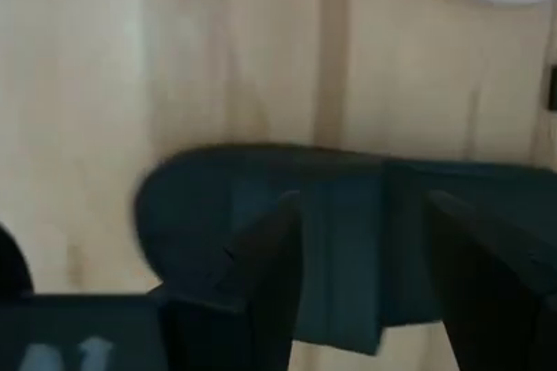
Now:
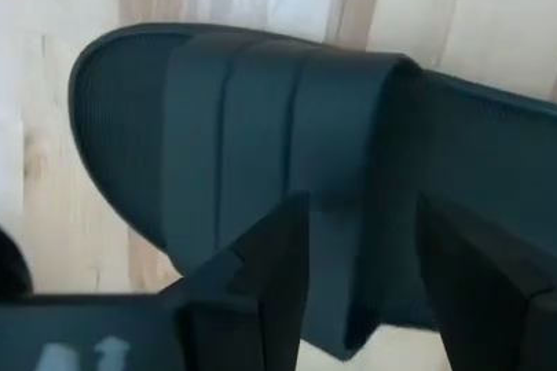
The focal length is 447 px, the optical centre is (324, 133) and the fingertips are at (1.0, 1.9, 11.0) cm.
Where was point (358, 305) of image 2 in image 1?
[382, 312]
